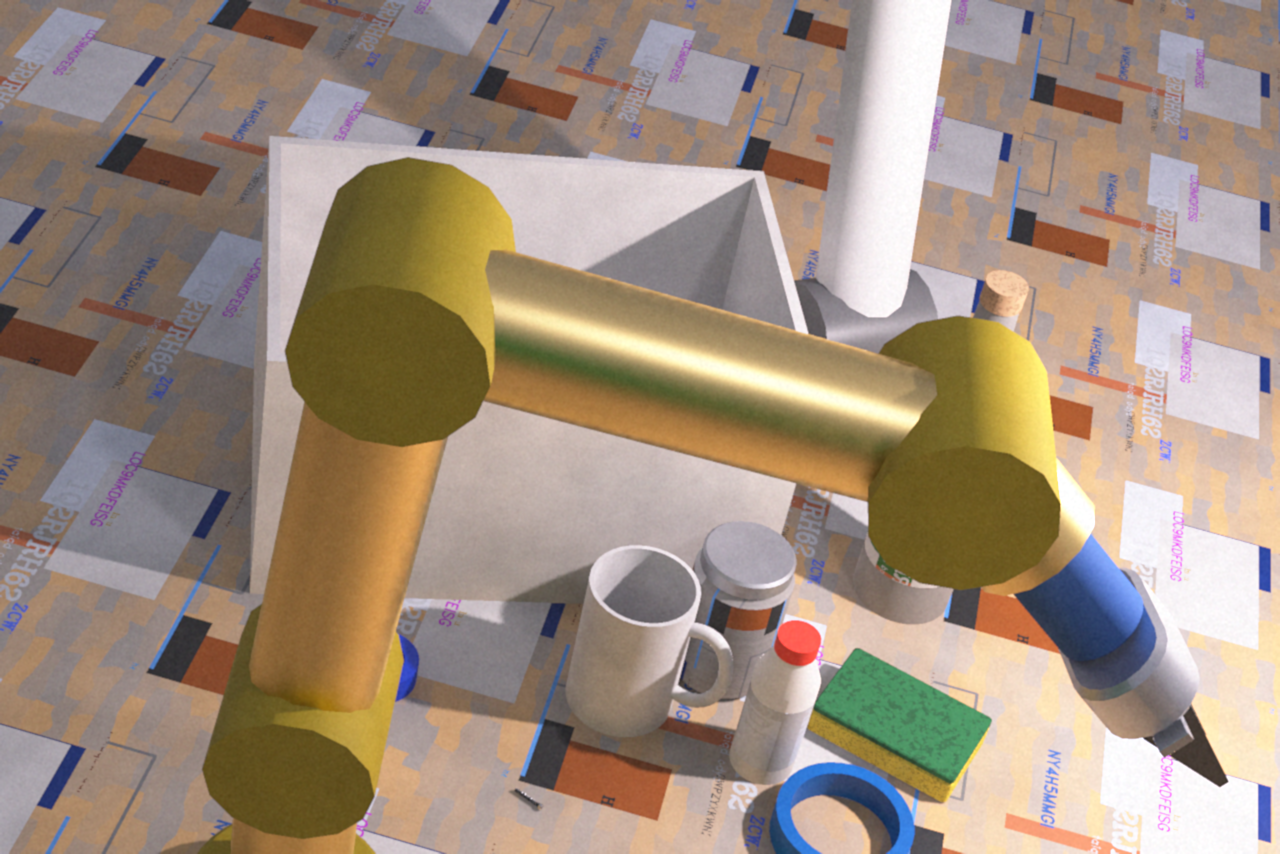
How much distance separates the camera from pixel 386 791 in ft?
4.814

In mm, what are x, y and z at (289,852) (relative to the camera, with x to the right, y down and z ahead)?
(-204, 248, 1274)

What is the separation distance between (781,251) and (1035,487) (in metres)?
0.595

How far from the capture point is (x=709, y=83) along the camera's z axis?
7.250 feet

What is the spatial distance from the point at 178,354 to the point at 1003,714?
0.710 metres

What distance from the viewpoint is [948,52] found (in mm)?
2338

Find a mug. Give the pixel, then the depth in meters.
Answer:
(635, 655), 1.483 meters

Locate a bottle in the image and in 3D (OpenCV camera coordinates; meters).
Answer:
[778, 705], at (0.093, 0.187, 1.474)

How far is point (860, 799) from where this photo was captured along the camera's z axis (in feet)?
5.008

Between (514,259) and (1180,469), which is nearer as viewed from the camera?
(514,259)

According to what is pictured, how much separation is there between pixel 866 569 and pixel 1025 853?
0.841ft

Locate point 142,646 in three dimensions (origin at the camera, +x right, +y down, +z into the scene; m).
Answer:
(-0.347, 0.153, 1.527)

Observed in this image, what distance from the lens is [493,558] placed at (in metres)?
1.587

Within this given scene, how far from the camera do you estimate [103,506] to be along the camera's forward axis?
1.622m

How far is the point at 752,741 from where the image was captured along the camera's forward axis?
1505mm

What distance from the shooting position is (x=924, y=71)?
1630 mm

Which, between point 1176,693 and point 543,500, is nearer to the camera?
point 1176,693

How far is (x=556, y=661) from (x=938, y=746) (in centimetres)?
27.9
